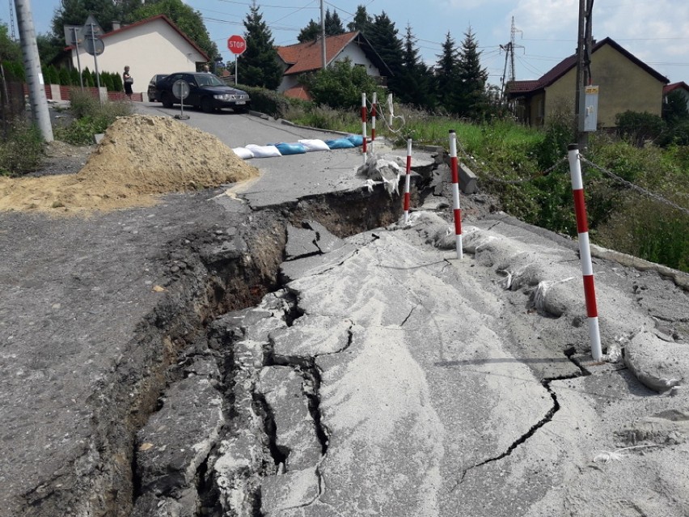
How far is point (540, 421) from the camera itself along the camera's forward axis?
342 centimetres

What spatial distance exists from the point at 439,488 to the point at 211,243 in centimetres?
410

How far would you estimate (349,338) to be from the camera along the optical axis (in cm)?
454

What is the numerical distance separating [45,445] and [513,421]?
259 cm

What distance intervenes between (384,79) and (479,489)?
44.1 meters

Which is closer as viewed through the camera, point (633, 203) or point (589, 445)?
point (589, 445)

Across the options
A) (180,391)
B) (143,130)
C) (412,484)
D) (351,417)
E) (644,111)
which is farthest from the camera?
(644,111)

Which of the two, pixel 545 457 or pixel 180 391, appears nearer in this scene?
pixel 545 457

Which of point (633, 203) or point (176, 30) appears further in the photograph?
point (176, 30)

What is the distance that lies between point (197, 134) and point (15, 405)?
6821 millimetres

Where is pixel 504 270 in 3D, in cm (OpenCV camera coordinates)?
(153, 12, 568)

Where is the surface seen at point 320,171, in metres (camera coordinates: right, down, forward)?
(-0.40, -1.44, 9.84)

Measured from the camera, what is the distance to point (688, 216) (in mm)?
7227

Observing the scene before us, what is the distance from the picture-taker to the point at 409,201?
8.62 m

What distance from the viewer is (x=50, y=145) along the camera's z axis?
41.1 ft

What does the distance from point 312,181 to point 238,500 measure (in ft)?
20.8

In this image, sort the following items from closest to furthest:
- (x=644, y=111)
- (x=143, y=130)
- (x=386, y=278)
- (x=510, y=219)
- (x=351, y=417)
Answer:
1. (x=351, y=417)
2. (x=386, y=278)
3. (x=510, y=219)
4. (x=143, y=130)
5. (x=644, y=111)

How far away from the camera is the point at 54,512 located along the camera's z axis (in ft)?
9.64

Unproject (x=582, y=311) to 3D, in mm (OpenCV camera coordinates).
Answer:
(1823, 409, 4531)

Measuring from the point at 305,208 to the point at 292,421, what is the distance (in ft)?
15.1

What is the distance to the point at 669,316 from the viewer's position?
4.45 metres

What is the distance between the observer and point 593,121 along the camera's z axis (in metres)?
13.5

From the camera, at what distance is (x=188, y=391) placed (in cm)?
450
